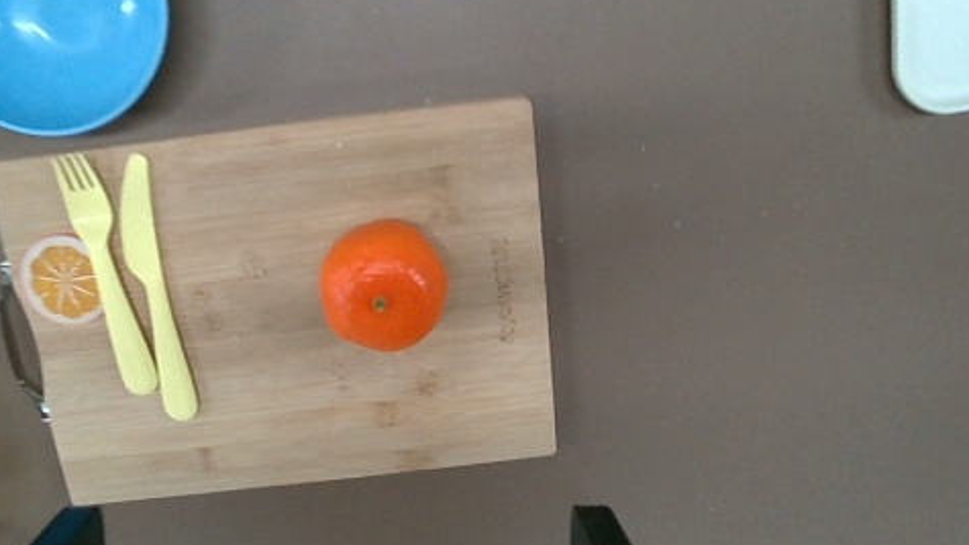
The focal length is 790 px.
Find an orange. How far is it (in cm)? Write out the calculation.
Location: (384, 282)
Edge pixels: (383, 219), (383, 352)
Apparent span = 352 - 219 = 133 px
Real span: about 7.5 cm
Distance from the camera = focal length * real span / apparent span = 790 * 7.5 / 133 = 44.5 cm
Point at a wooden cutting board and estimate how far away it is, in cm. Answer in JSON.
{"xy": [343, 419], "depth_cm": 51.6}
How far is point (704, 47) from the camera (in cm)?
46.8
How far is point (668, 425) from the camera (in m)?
0.533
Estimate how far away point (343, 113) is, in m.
0.476
